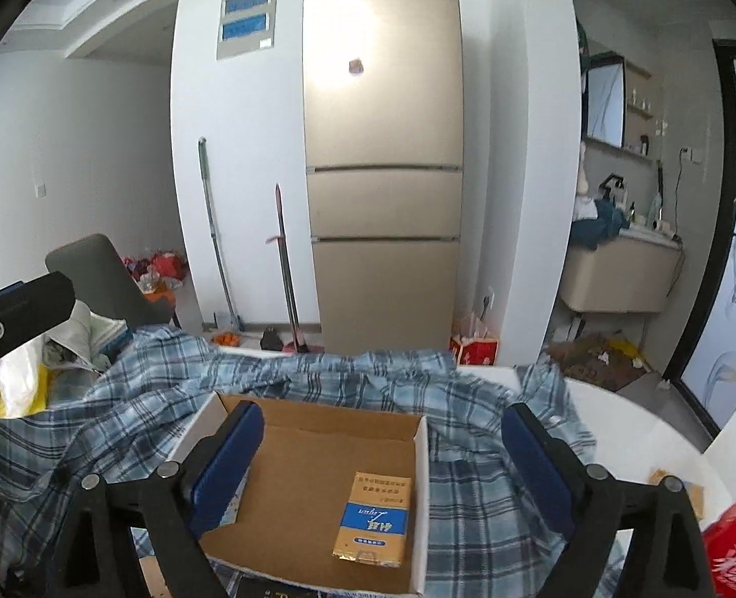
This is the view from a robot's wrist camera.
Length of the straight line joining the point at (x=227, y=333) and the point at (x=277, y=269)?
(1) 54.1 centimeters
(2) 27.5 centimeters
1
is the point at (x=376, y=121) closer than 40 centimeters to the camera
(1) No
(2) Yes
1
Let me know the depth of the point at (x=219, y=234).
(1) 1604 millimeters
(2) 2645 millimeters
1
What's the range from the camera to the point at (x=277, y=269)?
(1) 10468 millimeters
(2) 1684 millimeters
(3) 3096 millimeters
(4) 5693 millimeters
2
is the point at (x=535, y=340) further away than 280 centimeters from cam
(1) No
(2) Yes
1
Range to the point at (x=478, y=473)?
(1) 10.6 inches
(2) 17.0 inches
1
